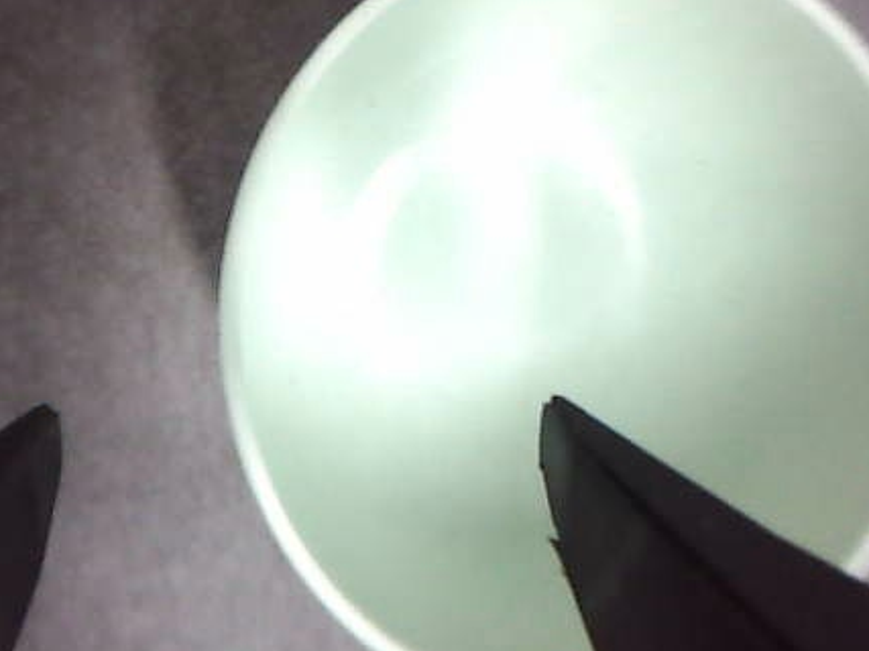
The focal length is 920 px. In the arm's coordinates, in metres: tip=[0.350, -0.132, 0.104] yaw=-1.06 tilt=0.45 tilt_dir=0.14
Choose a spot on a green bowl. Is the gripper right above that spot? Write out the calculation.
Green bowl: pixel (595, 165)
Where the gripper would land: (272, 390)
Offset right in the image ≈ 0.077 m
Offset up in the image ≈ 0.044 m
Image right, in the arm's axes = (cos(yaw), sin(yaw)) = (cos(-1.06), sin(-1.06)) = (0.489, -0.872)
Image up, in the arm's axes = (-sin(yaw), cos(yaw)) = (0.872, 0.489)
Move = offset right × image right + offset up × image up = 0.077 × (0.489, -0.872) + 0.044 × (0.872, 0.489) = (0.076, -0.046) m
Goal = tip + move = (0.350, -0.132) + (0.076, -0.046) = (0.426, -0.178) m
Distance to move = √(0.076² + (-0.046)²) = 0.089 m
Lined up (within 0.02 m)? 0.089 ≥ 0.02, so no
